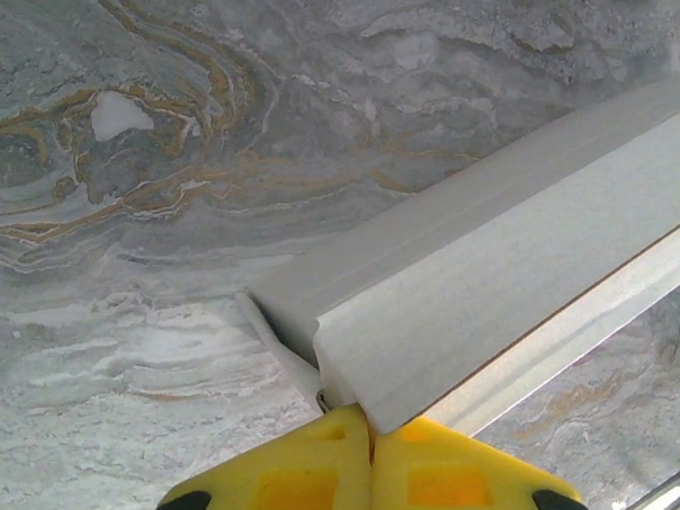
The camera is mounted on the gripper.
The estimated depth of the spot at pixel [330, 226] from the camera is 0.23 m.
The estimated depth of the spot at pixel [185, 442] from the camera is 0.22 m.
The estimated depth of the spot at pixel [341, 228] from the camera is 0.23 m.
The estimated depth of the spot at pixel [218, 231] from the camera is 0.22 m.
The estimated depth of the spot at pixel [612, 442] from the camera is 0.30 m.
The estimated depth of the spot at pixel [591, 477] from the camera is 0.29 m.
